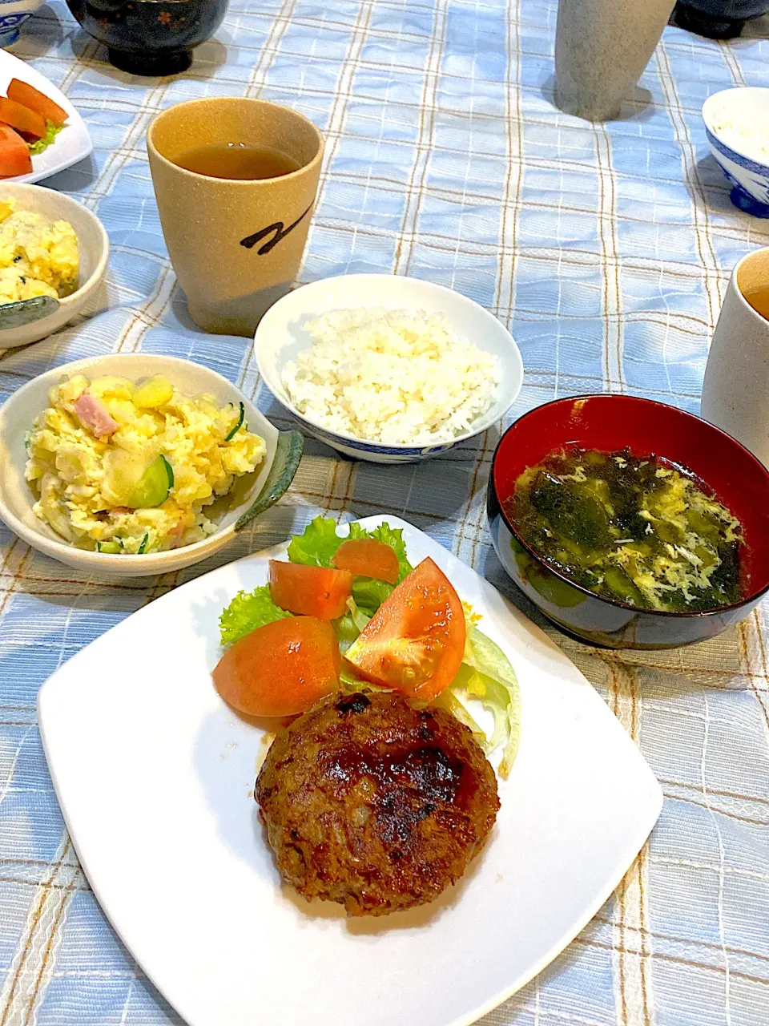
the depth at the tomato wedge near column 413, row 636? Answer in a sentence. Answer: The camera sees the tomato wedge near column 413, row 636 at a depth of 44.1 centimetres.
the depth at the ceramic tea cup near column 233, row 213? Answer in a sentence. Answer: The camera sees the ceramic tea cup near column 233, row 213 at a depth of 53.9 centimetres.
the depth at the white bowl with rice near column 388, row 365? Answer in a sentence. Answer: The camera sees the white bowl with rice near column 388, row 365 at a depth of 52.4 centimetres.
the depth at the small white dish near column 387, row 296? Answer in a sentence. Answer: The camera sees the small white dish near column 387, row 296 at a depth of 58.3 centimetres.
